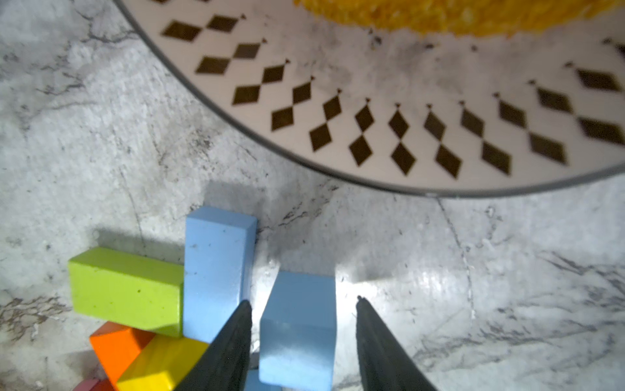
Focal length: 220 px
<question>Along the line the hand is pointing, how far ahead of the fingertips does the green brick near [127, 288] lie?</question>
<answer>13 mm</answer>
<question>How far in front of the tool tip does the orange brick near [118, 342] sit along the tool axis, ignoring sideways offset?</question>
<answer>7 mm</answer>
<question>which direction should the robot hand go, and how much, to face the orange brick near [118, 342] straight on
1. 100 mm to the right, then 32 mm up 2. 100 mm to the right, then 32 mm down 3. 100 mm to the left, then 32 mm up 4. 100 mm to the left, then 32 mm down</question>
<answer>4.</answer>
<question>Give the depth of the blue brick near [298, 321] relative to the camera.
1. 300 mm 2. 159 mm 3. 84 mm</question>
<answer>3.</answer>
